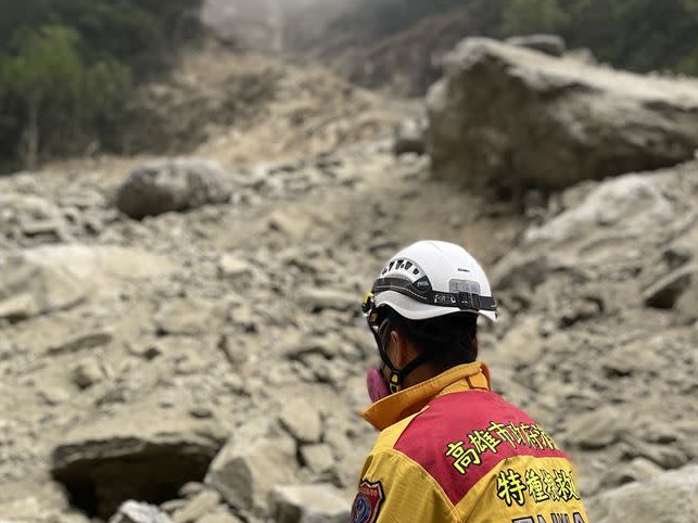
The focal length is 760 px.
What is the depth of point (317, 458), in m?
5.78
